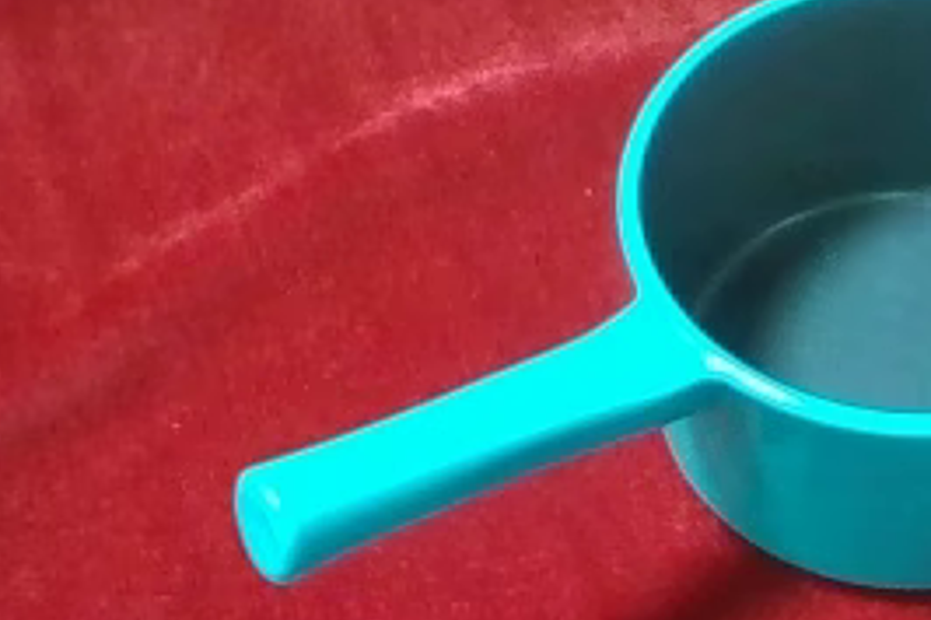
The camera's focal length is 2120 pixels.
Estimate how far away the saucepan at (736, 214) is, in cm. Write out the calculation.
Physical size ≈ 10.2 cm
Edges: (732, 529), (739, 10)
Size in pixels = √((739 − 732)² + (529 − 10)²) = 519 px
Distance from the camera = focal length × physical size ÷ size in pixels = 2120 × 10.2 ÷ 519 = 41.7 cm
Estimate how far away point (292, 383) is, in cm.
45.6
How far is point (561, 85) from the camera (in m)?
0.496
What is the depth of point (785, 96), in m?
0.438
